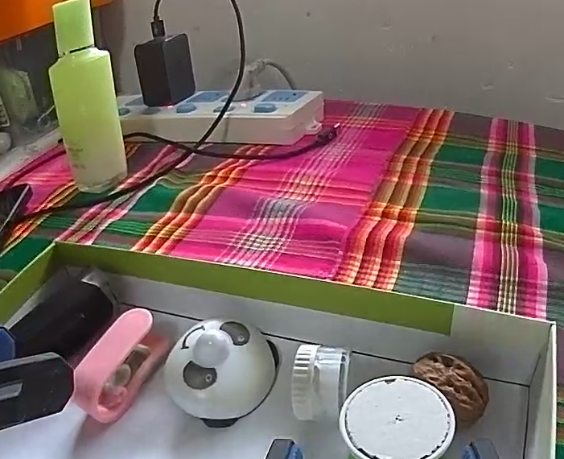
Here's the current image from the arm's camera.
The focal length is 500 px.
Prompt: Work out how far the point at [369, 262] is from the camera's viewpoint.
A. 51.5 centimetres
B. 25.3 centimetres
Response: B

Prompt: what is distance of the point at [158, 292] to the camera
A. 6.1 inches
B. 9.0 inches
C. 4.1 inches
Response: B

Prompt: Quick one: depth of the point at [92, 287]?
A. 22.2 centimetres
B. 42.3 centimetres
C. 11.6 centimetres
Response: A

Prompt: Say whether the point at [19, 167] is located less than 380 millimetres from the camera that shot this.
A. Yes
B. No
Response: B

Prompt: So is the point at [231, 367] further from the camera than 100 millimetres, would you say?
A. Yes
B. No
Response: A

